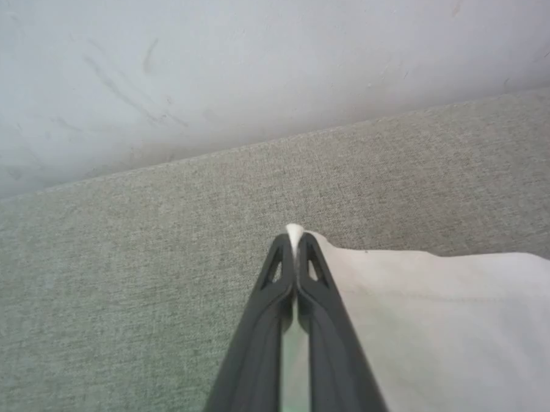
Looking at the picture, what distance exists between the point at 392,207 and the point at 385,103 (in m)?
0.17

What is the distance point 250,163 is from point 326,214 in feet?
0.18

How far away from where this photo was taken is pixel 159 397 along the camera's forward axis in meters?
0.12

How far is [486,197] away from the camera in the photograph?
132 mm

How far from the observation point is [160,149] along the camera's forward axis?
0.30 m

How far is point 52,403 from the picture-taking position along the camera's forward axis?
0.12 meters

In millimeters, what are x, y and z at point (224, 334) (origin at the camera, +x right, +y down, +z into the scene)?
(-20, 52, 125)

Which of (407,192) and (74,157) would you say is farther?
(74,157)

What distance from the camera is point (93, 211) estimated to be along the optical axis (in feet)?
0.57

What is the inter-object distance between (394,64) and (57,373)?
0.28 meters

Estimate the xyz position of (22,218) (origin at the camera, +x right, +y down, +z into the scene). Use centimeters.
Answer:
(-14.5, 0.7, 18.3)

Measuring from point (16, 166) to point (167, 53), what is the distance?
0.691 feet

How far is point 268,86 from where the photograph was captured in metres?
0.24

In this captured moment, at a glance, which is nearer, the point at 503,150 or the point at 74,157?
the point at 503,150

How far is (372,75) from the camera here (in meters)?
0.24

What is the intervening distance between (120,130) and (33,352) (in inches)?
7.65

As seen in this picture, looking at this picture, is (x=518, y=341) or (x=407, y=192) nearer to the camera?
(x=518, y=341)

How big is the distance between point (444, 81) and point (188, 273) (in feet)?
0.85

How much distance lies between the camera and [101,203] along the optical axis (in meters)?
0.18

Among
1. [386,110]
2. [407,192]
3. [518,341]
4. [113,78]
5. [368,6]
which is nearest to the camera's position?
[518,341]

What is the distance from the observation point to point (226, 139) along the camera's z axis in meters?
0.30

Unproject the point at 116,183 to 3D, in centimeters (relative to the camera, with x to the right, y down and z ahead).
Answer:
(-9.2, -1.4, 18.5)

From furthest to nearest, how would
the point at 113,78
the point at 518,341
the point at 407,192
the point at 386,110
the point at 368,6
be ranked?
the point at 386,110 > the point at 113,78 > the point at 368,6 > the point at 407,192 > the point at 518,341
